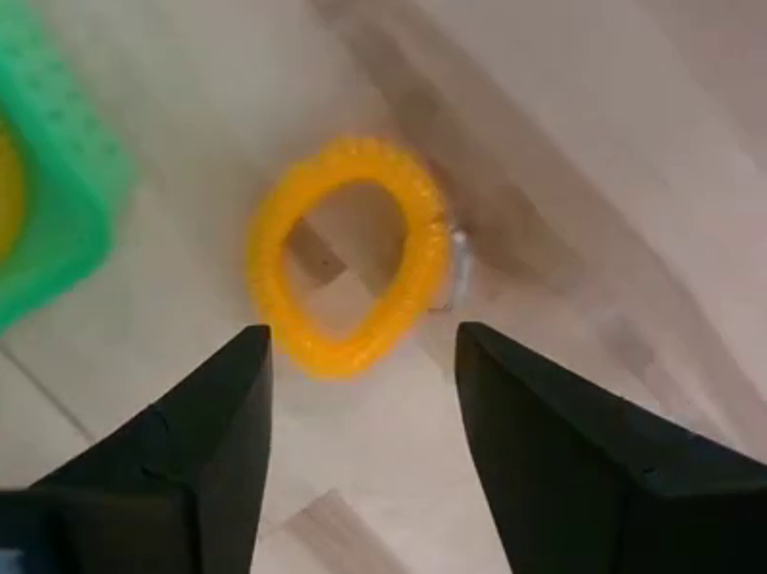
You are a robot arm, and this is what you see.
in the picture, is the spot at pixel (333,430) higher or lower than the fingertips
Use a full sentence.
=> In the picture, the spot at pixel (333,430) appears lower than the fingertips.
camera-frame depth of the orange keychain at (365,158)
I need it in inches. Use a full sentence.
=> Seen from the camera, the orange keychain at (365,158) lies at a depth of 5.7in.
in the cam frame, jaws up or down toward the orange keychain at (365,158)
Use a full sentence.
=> To aim directly at the orange keychain at (365,158), the end effector must shift, in its own camera frame, up.
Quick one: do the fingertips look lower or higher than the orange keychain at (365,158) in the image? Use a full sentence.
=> In the image, the fingertips appear lower than the orange keychain at (365,158).
